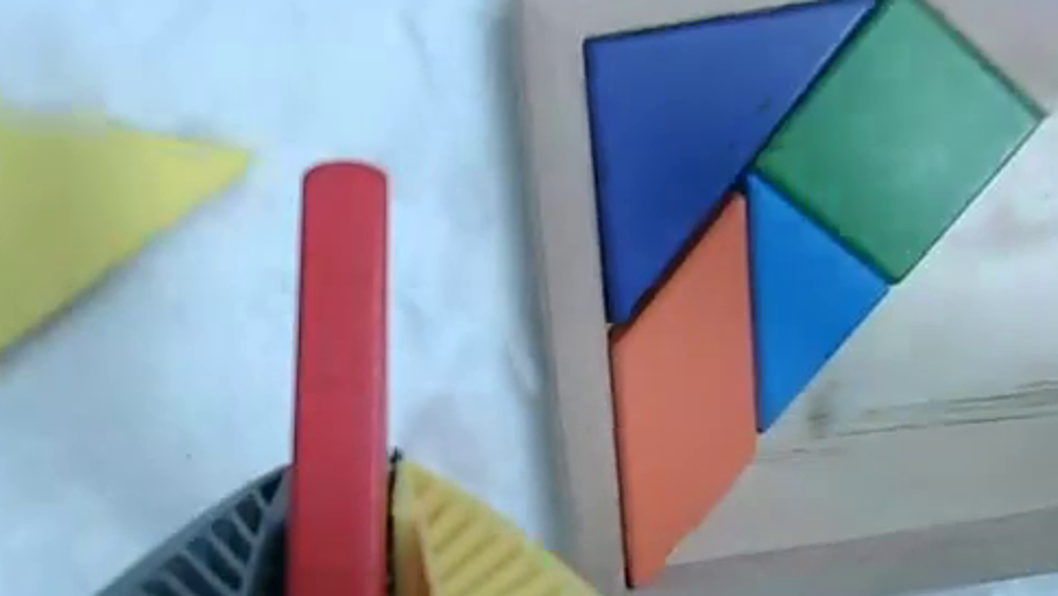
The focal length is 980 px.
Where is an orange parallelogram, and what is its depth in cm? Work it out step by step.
Location: (690, 400)
Edge pixels: (611, 393), (753, 386)
Span in the image = √((753 − 611)² + (393 − 386)²) = 142 px
True span ≈ 2.6 cm
Distance from the camera = focal length × true span ÷ span in the image = 980 × 2.6 ÷ 142 = 17.9 cm
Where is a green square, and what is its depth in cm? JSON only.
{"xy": [899, 127], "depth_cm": 17.3}
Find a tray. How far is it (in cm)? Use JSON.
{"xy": [550, 282], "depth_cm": 18.0}
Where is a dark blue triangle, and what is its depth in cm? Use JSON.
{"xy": [681, 127], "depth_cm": 17.0}
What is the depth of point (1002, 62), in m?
0.170
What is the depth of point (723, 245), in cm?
17.7
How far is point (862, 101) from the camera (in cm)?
17.1
